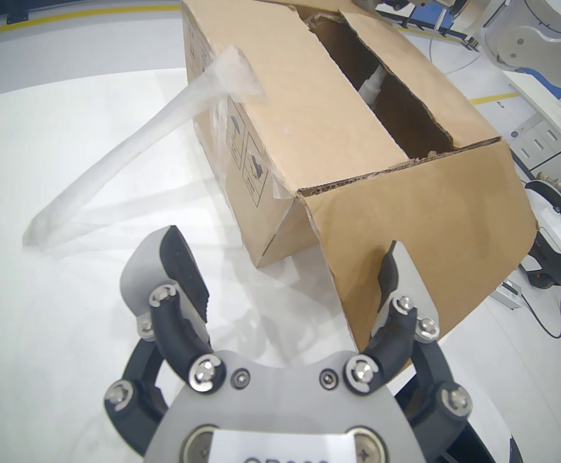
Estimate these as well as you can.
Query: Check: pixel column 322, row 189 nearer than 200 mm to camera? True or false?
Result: True.
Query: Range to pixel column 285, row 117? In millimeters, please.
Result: 141 mm.
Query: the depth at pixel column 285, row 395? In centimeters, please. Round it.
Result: 6 cm.
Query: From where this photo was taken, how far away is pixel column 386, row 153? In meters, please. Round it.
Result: 0.16 m.
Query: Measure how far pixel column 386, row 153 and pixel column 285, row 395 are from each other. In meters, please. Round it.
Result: 0.17 m.
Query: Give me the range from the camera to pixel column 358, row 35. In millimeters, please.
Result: 231 mm.
